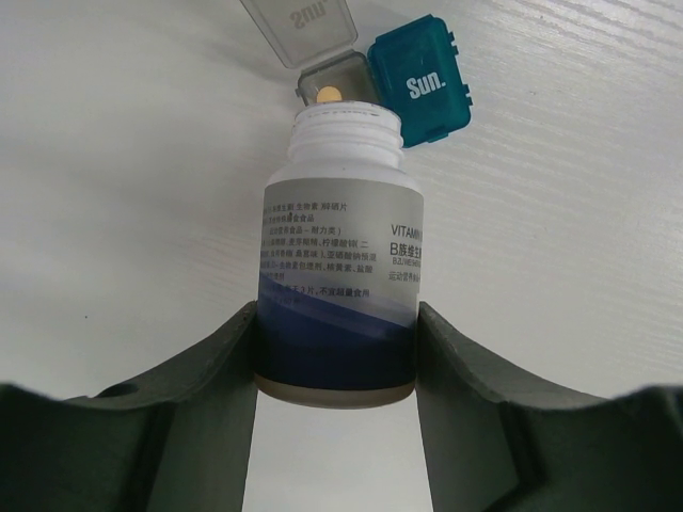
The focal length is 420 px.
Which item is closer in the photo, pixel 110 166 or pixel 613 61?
pixel 613 61

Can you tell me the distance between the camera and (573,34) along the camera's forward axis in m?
0.157

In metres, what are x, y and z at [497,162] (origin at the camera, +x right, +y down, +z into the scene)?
(0.065, -0.041, 0.177)

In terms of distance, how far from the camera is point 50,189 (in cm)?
19.8

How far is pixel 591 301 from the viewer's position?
0.646 ft

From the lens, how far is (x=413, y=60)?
0.476 feet

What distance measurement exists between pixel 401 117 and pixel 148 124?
0.112m

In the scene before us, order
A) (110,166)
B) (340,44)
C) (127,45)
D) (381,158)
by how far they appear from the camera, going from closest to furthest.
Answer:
(381,158) < (340,44) < (127,45) < (110,166)

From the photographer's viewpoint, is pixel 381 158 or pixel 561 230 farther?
pixel 561 230

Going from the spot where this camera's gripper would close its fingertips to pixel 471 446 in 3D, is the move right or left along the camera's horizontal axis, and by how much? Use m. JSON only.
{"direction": "right", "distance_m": 0.024}

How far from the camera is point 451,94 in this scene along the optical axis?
0.487ft

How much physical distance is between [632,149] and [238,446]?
185 mm

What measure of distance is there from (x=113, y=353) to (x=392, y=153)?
0.655ft

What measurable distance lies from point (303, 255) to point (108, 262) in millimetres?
148

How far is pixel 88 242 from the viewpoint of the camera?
0.208 m

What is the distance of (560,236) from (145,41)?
19.7 cm

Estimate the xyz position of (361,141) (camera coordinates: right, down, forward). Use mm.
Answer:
(5, -34, 119)

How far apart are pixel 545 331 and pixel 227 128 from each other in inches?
7.00

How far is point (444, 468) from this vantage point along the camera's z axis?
0.307 feet

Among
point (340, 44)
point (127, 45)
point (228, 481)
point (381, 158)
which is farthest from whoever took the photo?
point (127, 45)

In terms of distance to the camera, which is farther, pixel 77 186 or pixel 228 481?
pixel 77 186

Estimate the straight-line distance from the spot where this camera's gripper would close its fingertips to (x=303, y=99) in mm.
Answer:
80

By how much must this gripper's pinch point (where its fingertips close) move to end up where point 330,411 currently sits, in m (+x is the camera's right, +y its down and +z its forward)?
(-0.007, 0.068, 0.086)

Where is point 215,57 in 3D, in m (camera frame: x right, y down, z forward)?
(-0.054, -0.083, 0.170)

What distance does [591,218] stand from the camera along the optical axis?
7.18 inches

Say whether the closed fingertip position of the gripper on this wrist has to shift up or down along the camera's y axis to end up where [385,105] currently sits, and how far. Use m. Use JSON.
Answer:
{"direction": "up", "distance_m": 0.074}

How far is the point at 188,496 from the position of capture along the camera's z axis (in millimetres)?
78
